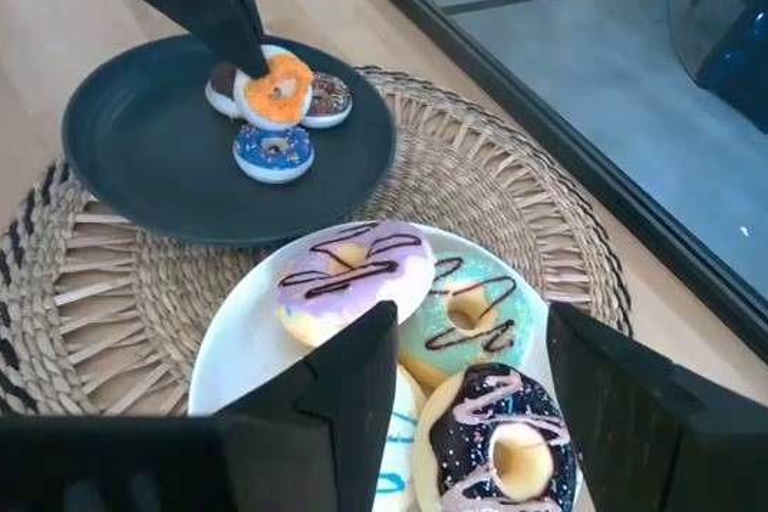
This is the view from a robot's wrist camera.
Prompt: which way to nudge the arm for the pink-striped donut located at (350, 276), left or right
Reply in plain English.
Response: Aligning the TCP with the pink-striped donut located at (350, 276) requires a shift to the left.

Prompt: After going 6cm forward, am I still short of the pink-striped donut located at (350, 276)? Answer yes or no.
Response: Yes

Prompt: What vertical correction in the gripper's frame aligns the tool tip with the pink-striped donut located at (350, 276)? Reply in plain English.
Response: For the arm to point straight at the pink-striped donut located at (350, 276), its up/down shift in the tool frame is 2.9cm down.

